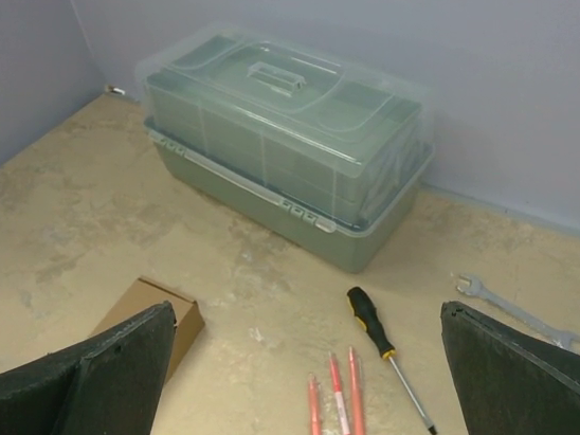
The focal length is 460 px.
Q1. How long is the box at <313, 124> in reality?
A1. Maybe 16.9 inches.

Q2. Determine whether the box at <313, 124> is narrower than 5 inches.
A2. No

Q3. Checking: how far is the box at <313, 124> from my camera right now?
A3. Roughly 21.8 inches.

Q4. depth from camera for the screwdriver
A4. The camera is 23.4 inches from the screwdriver.

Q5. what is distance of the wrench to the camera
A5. It's about 24.7 inches away.

